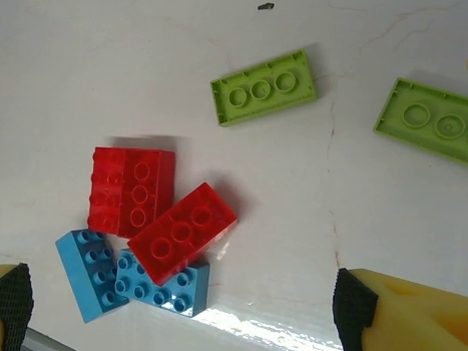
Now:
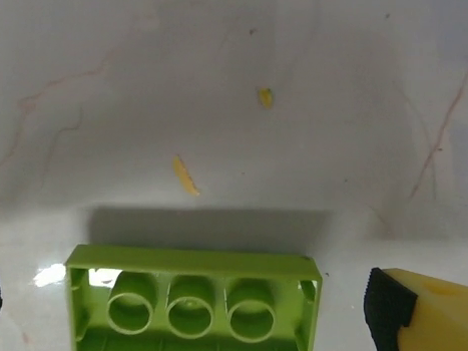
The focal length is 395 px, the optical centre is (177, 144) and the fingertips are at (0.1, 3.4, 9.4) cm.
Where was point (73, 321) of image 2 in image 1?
[385, 108]
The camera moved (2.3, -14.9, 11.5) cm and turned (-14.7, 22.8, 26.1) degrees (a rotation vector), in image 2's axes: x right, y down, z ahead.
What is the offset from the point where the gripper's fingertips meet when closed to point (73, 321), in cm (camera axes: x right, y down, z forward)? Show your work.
Match in image 1: (385, 108)
Lens distortion: small
With the camera's turn undone = (385, 108) rotated by (14.7, -22.8, -26.1) degrees = (167, -40)
Disparity in y = -40 - 321 = -361 px
Pixels from centre = -40 - 144 = -184 px
Depth = (focal length * move down - pixels from centre * move ahead) / disparity = (395 * (-14.9) - (-184) * 11.5) / (-361) = (-5885.5 - (-2116)) / (-361) = -3769.5 / (-361) = 10.4 cm
Right of the camera = (x - centre x) * depth / focal length = (73 - 177) * 10.4 / 395 = -2.7 cm
Down from the camera = (y - centre y) * depth / focal length = (321 - 144) * 10.4 / 395 = 4.7 cm
From the fingertips = (right, down, depth) - fingertips = (-2.7, 4.7, 10.4) - (0.1, 3.4, 9.4) = (-2.8, 1.3, 1.0) cm
Between the fingers? maybe
